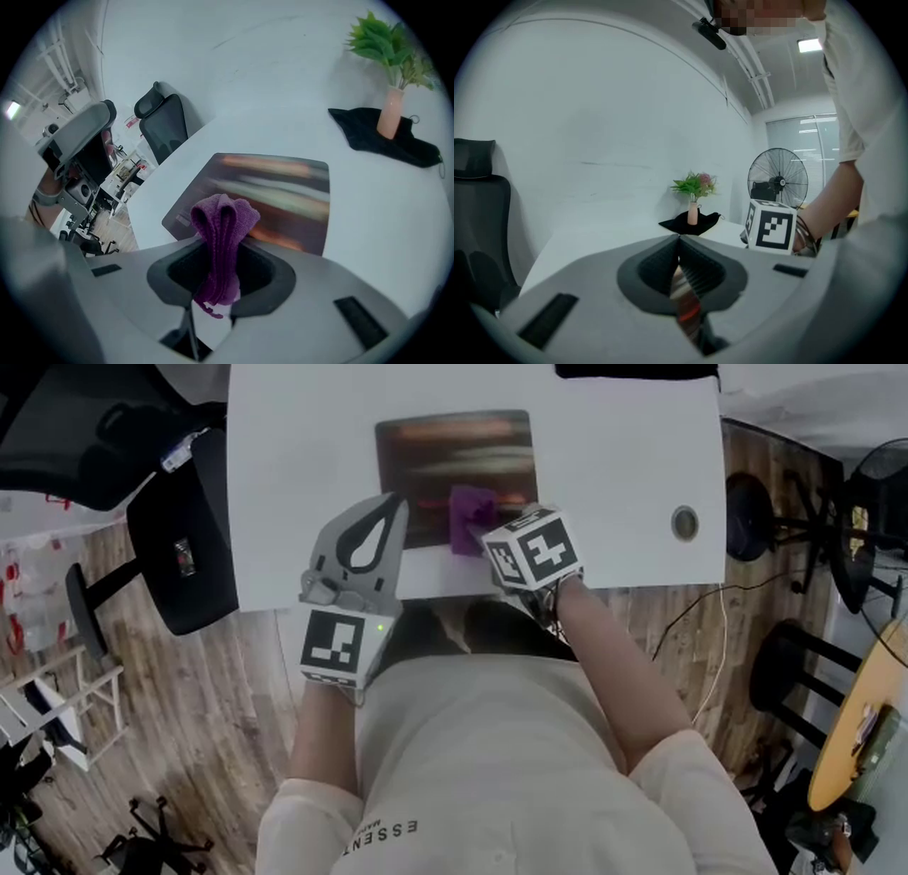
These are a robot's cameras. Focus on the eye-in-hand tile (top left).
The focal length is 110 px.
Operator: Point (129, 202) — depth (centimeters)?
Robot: around 29.5 centimeters
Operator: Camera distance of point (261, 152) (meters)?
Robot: around 0.215 meters
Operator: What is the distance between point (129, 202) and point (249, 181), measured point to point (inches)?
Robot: around 15.7 inches
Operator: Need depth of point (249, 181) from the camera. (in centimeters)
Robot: around 16.8 centimeters
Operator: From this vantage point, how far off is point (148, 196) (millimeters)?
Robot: around 271 millimeters
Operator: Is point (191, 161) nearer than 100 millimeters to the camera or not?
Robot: no
